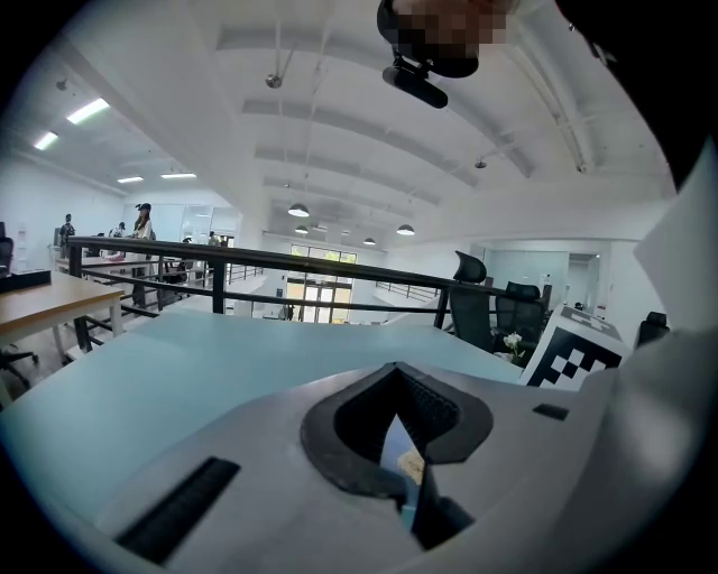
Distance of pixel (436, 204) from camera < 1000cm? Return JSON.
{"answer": true}
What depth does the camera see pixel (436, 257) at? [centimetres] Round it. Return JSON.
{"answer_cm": 560}
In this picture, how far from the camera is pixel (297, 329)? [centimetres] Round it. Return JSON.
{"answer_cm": 61}
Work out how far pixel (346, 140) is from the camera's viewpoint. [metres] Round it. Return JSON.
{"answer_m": 3.28}
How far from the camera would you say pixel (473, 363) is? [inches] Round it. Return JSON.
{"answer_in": 18}
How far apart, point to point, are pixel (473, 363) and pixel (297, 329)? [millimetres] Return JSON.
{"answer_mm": 645}
